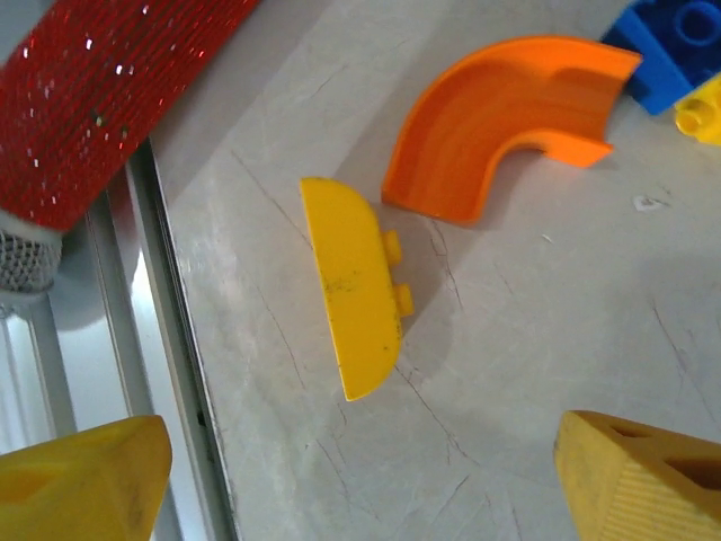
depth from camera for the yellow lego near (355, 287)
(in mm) It's roughly 123 mm from the lens.
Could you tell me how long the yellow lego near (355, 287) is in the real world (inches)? About 2.2 in.
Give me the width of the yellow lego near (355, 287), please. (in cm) About 2.0 cm.
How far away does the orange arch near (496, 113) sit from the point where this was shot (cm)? The camera is 13.9 cm from the orange arch near (496, 113).
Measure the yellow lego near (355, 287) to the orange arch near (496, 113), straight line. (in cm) Around 7.2 cm, point to point.
